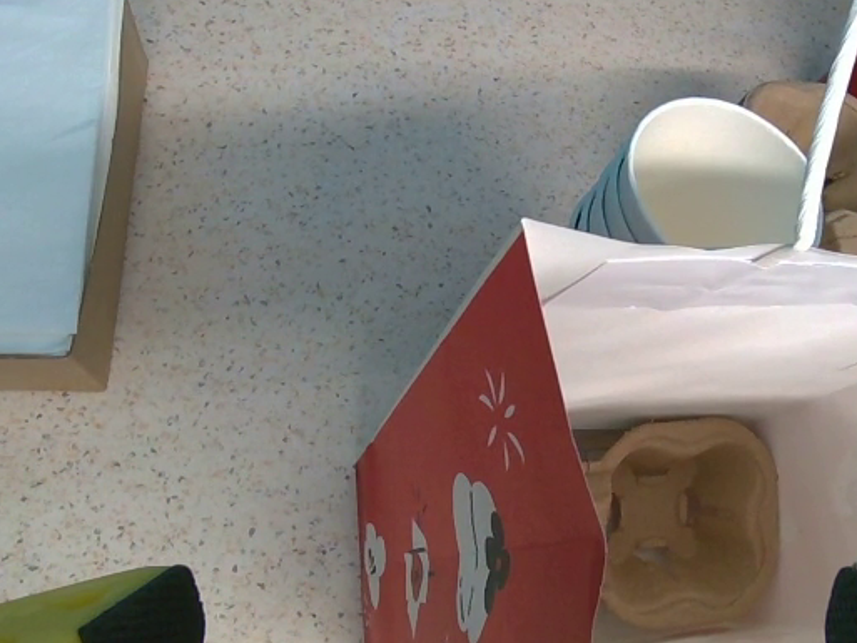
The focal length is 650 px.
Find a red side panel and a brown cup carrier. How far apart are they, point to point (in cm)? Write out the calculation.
Red side panel: at (471, 583), depth: about 15.5 cm
Brown cup carrier: at (689, 525), depth: about 37.8 cm
Difference in the image plane: about 12.3 cm
Depth difference = 37.8 - 15.5 = 22.3 cm
Total distance = sqrt(difference in the image plane^2 + depth difference^2) = sqrt(12.3^2 + 22.3^2) = 25.5 cm
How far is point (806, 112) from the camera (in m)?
0.406
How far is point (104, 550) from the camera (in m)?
0.306
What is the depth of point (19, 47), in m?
0.304
